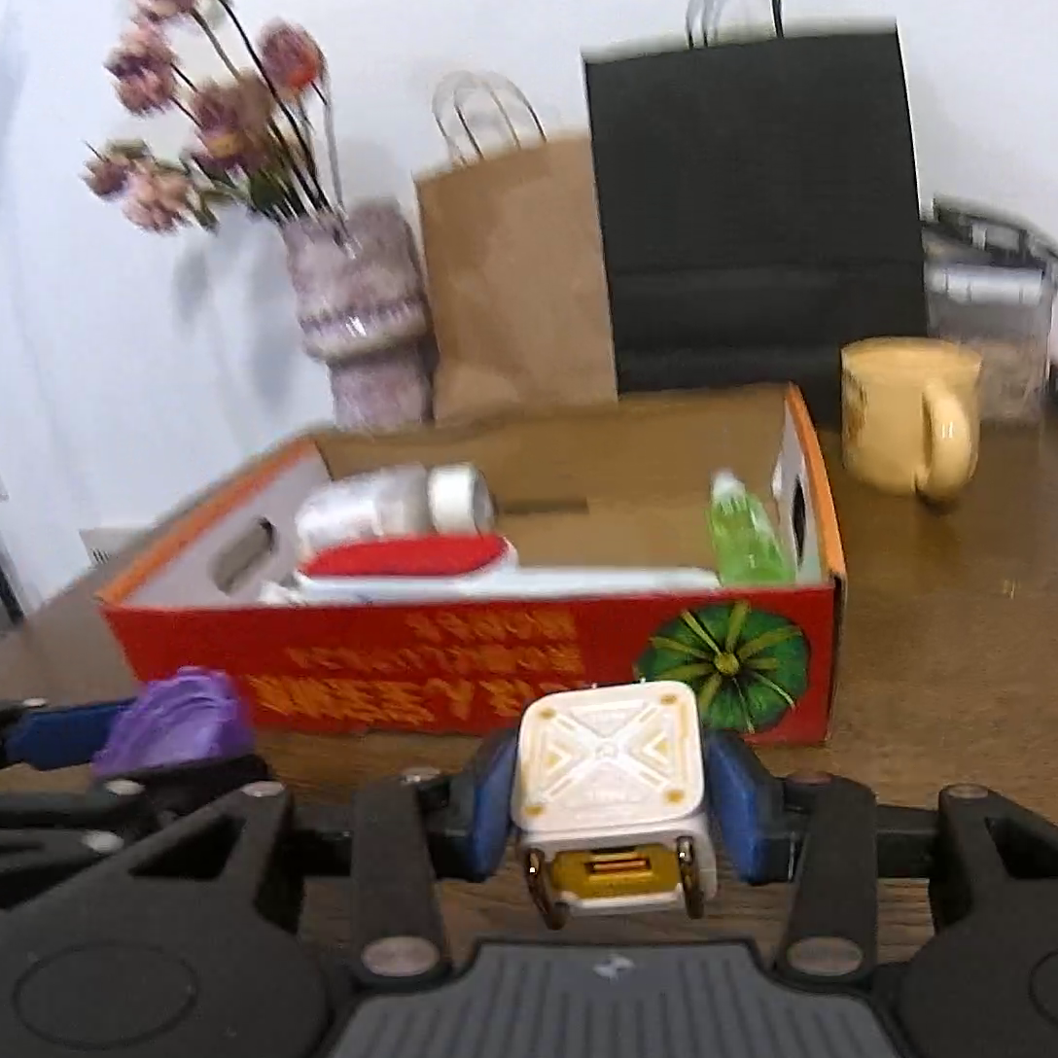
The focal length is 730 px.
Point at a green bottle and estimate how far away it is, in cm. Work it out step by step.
Location: (747, 534)
Edge pixels: (713, 545), (770, 520)
Size in pixels = √((770 - 713)² + (545 - 520)²) = 62 px
True size ≈ 3.2 cm
Distance = focal length · true size / size in pixels = 730 · 3.2 / 62 = 37.7 cm
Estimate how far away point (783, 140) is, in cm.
45.8
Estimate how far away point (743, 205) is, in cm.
49.3
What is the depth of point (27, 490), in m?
1.17
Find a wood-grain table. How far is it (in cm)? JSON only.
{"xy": [1053, 748], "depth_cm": 23.0}
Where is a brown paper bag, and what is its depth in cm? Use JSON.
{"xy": [518, 281], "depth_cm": 61.6}
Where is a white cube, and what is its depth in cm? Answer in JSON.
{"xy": [611, 772], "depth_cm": 12.6}
